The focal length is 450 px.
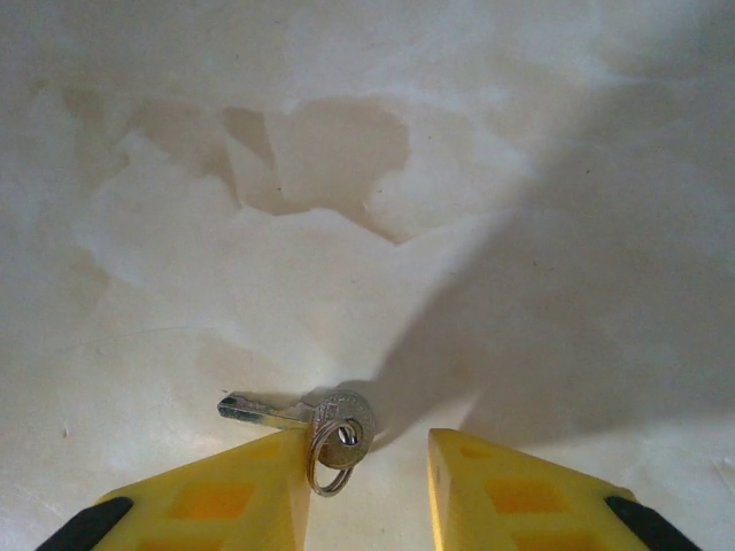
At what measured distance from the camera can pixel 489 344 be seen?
0.309 feet

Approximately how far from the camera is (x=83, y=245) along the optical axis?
3.91 inches

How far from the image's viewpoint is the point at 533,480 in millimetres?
71

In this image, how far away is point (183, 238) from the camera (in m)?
0.098

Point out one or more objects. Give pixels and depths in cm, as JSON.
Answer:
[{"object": "key", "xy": [340, 414], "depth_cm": 9.7}]

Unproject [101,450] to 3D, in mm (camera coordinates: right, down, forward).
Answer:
(-61, 39, 102)

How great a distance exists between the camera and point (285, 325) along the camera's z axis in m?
0.097

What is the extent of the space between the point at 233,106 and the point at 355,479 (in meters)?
0.084

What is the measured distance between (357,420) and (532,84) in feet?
0.257

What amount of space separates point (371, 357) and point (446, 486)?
0.030m

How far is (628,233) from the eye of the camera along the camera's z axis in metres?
0.091

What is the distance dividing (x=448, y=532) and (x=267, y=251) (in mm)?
63

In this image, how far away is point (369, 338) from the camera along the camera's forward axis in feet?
0.315

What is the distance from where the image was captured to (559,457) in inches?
3.72

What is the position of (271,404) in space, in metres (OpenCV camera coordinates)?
(-0.021, 0.027, 0.098)
